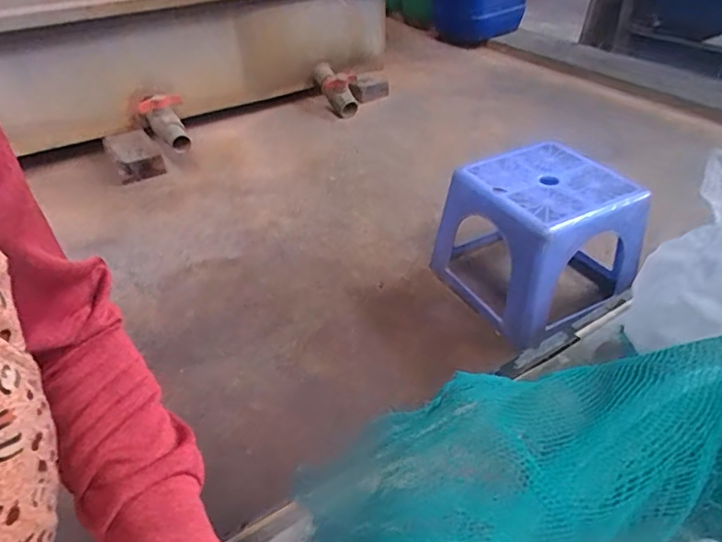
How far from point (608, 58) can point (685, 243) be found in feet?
4.603

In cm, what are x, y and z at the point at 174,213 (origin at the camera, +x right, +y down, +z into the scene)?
(-42.1, -13.0, 116.7)

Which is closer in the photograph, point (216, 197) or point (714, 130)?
point (216, 197)

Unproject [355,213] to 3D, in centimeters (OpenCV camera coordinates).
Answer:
(-1.3, -12.1, 108.4)

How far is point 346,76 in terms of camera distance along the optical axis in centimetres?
146.5

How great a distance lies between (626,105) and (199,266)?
1346 mm

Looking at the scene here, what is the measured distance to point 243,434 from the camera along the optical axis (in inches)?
27.28

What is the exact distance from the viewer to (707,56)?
2.039m

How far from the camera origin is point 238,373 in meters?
0.810

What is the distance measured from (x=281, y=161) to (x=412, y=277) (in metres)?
0.565

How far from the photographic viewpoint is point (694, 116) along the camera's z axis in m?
1.420

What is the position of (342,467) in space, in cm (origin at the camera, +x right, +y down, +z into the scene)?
(-1.3, 13.2, 34.6)

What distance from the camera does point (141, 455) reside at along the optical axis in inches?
11.00

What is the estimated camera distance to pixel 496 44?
79.58 inches

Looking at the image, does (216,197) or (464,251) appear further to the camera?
(216,197)

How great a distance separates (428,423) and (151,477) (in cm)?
16.5

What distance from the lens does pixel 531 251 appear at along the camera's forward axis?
2.311ft

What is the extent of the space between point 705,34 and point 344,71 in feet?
4.907

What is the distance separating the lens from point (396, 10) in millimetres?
2184

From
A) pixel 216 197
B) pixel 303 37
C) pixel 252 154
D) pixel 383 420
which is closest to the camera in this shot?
pixel 383 420

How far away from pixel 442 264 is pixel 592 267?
262mm

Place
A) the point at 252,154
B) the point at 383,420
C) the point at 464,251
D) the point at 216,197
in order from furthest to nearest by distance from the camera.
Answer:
1. the point at 252,154
2. the point at 216,197
3. the point at 464,251
4. the point at 383,420

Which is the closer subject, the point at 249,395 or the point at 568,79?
the point at 249,395
